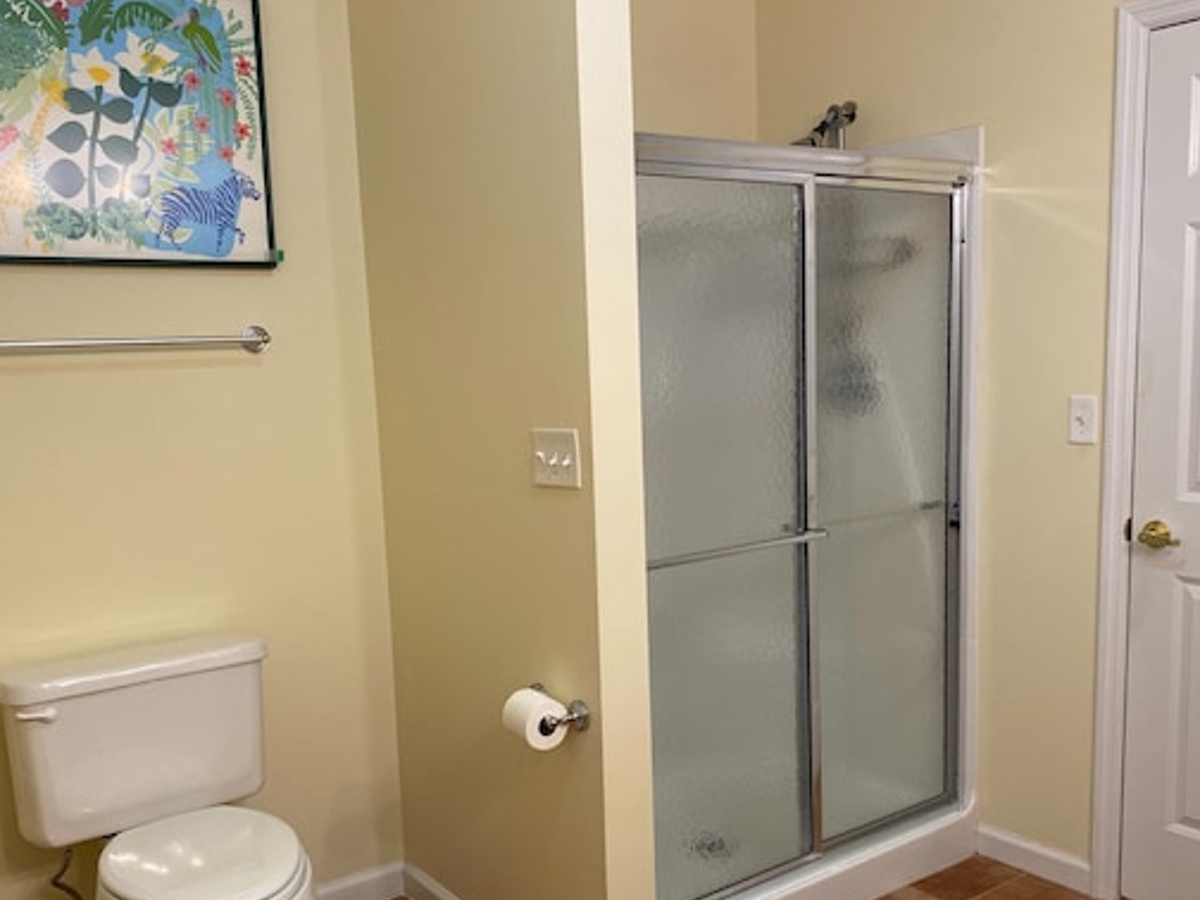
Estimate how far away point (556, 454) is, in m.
2.111
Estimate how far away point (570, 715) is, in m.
2.139
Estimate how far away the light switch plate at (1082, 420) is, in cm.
262.7
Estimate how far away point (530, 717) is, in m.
2.131
